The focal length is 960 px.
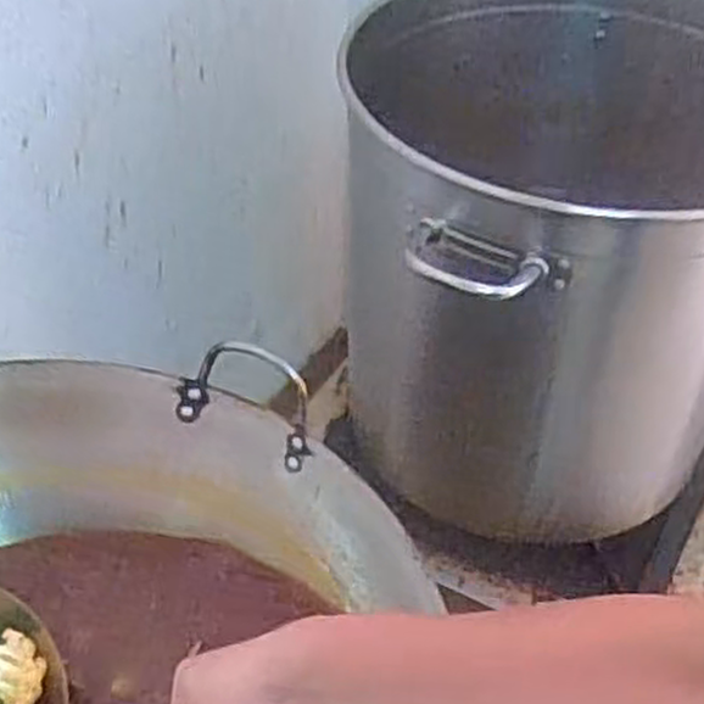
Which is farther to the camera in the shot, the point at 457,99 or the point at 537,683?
the point at 457,99

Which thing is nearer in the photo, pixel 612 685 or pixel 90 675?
pixel 612 685

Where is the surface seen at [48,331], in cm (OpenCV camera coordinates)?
(-34.0, -1.9, 109.1)

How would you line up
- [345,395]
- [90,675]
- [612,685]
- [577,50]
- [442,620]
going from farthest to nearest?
1. [345,395]
2. [577,50]
3. [90,675]
4. [442,620]
5. [612,685]

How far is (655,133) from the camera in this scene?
44.54 inches

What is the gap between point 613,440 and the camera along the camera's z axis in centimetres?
99.7

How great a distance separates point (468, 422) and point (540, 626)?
1.846ft

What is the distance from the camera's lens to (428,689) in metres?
0.447

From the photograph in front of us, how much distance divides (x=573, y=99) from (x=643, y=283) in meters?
0.374

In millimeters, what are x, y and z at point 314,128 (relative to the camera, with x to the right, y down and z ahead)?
(-51, -305, 1400)

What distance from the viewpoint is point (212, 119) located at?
1331 mm

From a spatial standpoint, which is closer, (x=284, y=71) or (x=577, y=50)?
(x=577, y=50)

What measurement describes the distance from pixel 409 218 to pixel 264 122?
0.529 meters

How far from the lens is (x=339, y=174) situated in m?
1.475

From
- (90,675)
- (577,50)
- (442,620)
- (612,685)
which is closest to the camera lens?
(612,685)

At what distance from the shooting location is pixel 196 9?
1188mm

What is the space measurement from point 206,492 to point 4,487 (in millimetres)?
157

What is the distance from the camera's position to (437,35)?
3.675ft

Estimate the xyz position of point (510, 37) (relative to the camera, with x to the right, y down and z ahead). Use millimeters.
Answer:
(177, -342, 1121)

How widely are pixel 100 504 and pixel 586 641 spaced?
0.457 meters

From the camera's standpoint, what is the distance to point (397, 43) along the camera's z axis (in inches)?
44.48

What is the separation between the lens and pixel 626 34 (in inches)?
42.88

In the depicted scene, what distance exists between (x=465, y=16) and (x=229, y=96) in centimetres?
35.2
